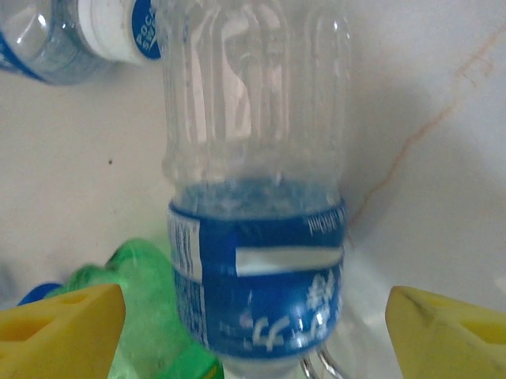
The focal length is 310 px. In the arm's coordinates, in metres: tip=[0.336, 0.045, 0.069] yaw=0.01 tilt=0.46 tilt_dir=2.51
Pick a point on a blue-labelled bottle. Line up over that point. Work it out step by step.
Blue-labelled bottle: pixel (274, 304)
Spot straight below the gripper: (255, 300)
Gap right in the picture ≈ 0.007 m
Gap up in the picture ≈ 0.002 m
Picture right, in the arm's axes = (cos(yaw), sin(yaw)) = (cos(0.01), sin(0.01)) = (1.000, 0.010)
Picture up, in the arm's axes = (-sin(yaw), cos(yaw)) = (-0.010, 1.000)
Move = gap right × picture right + gap up × picture up = 0.007 × (1.000, 0.010) + 0.002 × (-0.010, 1.000) = (0.007, 0.002) m
New position = tip + move = (0.336, 0.045) + (0.007, 0.002) = (0.343, 0.047) m
Distance to move = √(0.007² + 0.002²) = 0.007 m
Lined up before the move (within 0.02 m)? 0.007 < 0.02, so yes
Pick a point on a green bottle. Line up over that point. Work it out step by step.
Green bottle: pixel (155, 347)
Spot straight below the gripper: (255, 300)
Gap right in the picture ≈ -0.050 m
Gap up in the picture ≈ -0.041 m
Picture right, in the arm's axes = (cos(yaw), sin(yaw)) = (cos(0.01), sin(0.01)) = (1.000, 0.010)
Picture up, in the arm's axes = (-sin(yaw), cos(yaw)) = (-0.010, 1.000)
Move = gap right × picture right + gap up × picture up = -0.050 × (1.000, 0.010) + (-0.041) × (-0.010, 1.000) = (-0.050, -0.042) m
New position = tip + move = (0.336, 0.045) + (-0.050, -0.042) = (0.286, 0.003) m
Distance to move = √((-0.050)² + (-0.042)²) = 0.065 m
Lined up before the move (within 0.02 m)? 0.065 ≥ 0.02, so no
